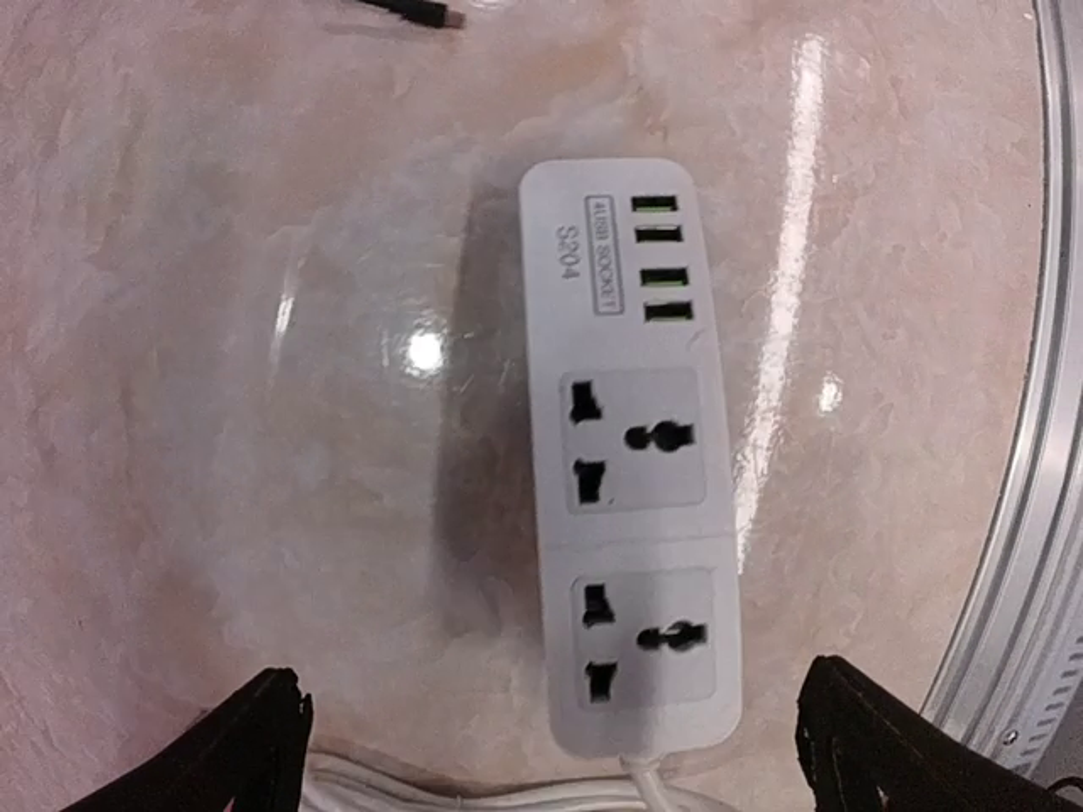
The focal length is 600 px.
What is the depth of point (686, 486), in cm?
14.4
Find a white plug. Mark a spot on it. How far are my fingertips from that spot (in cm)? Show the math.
Where the fingertips would meet: at (550, 702), depth ≈ 9.4 cm
White plug: at (637, 540), depth ≈ 14.2 cm
Ahead = object depth − fingertip depth = 14.2 − 9.4 = 4.8 cm
Right of the fingertips ≈ 2.1 cm
Down from the fingertips ≈ -1.8 cm
Distance = √(ahead² + right² + down²) = √(4.8² + 2.1² + (-1.8)²) = 5.5 cm
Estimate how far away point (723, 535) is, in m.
0.142
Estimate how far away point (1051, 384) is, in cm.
19.5
